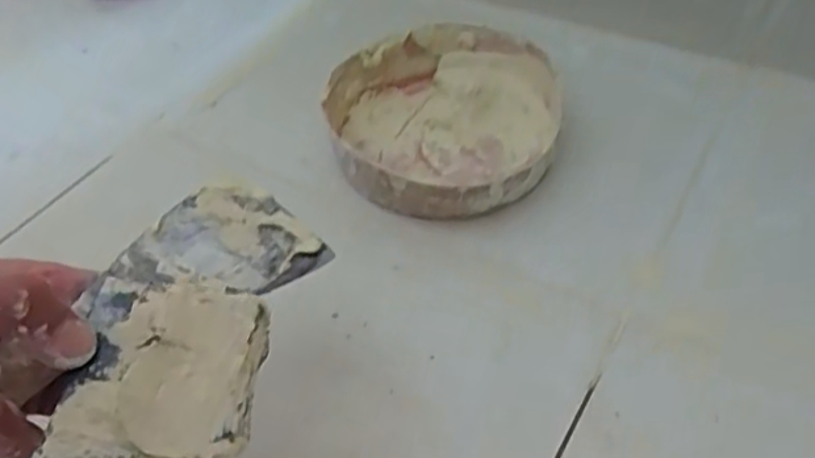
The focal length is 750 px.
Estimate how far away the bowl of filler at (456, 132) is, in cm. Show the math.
Opposite edges: (322, 108), (562, 108)
Real size ≈ 17.9 cm
Size in pixels = 562 − 322 = 240 px
Distance from the camera = focal length × real size / size in pixels = 750 × 17.9 / 240 = 55.9 cm
